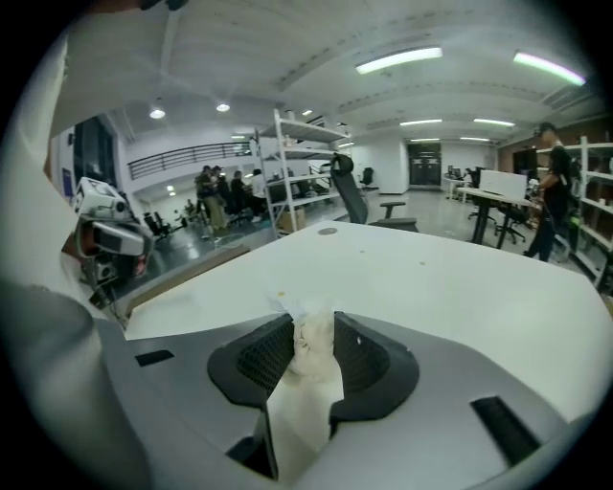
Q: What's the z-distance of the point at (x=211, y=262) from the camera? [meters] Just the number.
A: 1.600
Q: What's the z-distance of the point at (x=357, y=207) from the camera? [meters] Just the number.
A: 1.068
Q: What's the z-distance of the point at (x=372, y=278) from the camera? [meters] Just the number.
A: 0.202
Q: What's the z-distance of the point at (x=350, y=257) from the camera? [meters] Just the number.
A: 0.265
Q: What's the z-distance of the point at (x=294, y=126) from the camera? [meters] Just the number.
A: 1.843
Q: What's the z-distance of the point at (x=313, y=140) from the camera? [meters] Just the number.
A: 2.729
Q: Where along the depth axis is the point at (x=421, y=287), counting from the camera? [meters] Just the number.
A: 0.164
